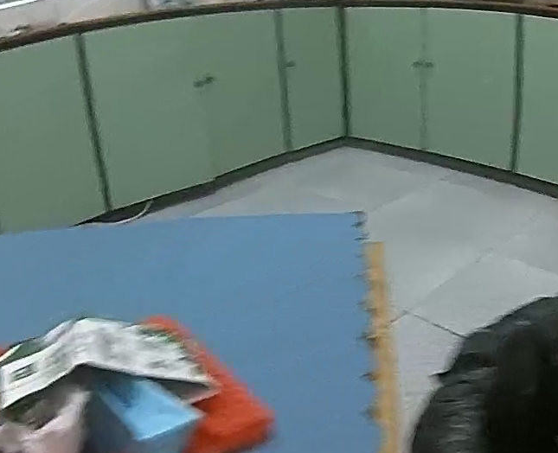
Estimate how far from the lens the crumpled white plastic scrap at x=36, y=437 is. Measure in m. 0.218m.
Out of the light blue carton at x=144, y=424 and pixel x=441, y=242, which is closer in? The light blue carton at x=144, y=424.
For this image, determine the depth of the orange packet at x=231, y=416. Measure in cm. 26.1cm.
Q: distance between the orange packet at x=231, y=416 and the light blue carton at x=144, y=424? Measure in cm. 5.7cm.
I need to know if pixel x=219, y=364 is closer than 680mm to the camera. Yes.
